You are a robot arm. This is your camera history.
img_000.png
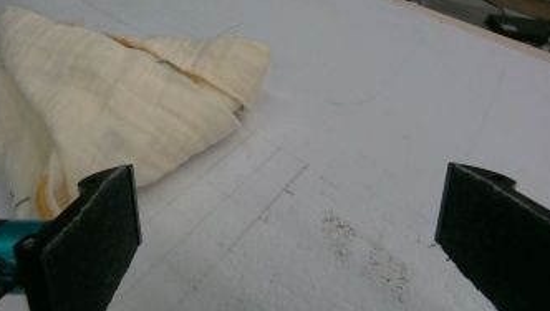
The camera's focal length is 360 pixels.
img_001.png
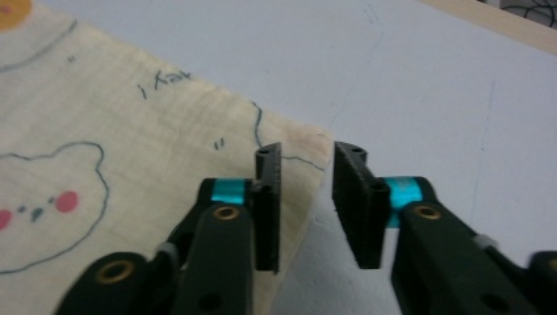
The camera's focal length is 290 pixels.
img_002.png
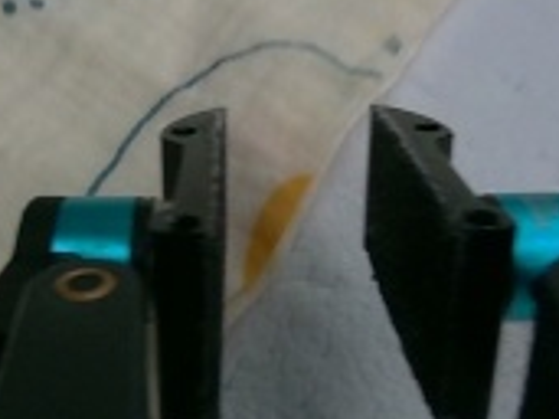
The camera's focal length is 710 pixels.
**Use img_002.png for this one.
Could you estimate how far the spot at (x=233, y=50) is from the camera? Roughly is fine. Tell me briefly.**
14 cm or so.

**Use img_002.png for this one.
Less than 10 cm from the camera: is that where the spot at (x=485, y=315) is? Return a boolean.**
True

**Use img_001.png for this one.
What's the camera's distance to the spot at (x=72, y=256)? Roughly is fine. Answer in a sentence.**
The depth is 10 cm.

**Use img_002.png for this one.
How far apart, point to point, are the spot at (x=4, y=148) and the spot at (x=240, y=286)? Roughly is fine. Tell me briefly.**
Approximately 5 cm.

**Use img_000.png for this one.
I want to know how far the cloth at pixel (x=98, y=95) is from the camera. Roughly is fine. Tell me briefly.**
17 cm or so.

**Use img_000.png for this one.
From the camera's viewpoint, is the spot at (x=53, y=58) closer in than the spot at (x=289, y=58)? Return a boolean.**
True

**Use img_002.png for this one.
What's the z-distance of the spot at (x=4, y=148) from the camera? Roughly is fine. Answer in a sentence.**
It's 13 cm away.

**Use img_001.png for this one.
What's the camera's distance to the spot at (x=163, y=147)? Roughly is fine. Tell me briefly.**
Estimated at 12 cm.

